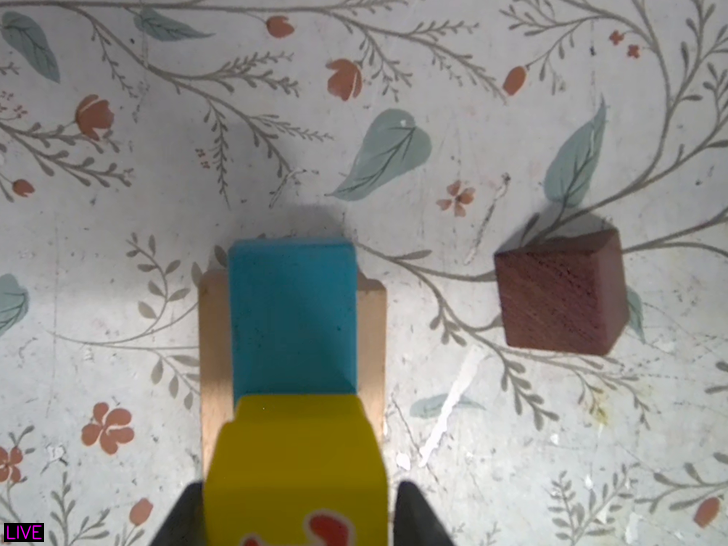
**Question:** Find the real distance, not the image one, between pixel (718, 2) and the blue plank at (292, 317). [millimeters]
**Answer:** approx. 159 mm

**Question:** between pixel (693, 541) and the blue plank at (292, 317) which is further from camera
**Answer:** pixel (693, 541)

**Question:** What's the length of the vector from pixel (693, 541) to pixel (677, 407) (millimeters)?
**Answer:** approx. 46 mm

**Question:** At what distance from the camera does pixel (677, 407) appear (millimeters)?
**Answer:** approx. 183 mm

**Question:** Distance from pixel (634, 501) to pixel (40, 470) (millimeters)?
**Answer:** approx. 200 mm

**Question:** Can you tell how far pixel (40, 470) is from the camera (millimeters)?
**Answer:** approx. 154 mm

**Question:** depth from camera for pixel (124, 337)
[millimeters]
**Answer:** approx. 151 mm

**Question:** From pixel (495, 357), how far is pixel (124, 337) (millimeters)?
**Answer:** approx. 121 mm

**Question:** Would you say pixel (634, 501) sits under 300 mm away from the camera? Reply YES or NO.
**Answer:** YES

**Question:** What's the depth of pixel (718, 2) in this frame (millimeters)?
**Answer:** approx. 160 mm

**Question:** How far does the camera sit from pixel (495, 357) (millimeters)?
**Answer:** approx. 170 mm

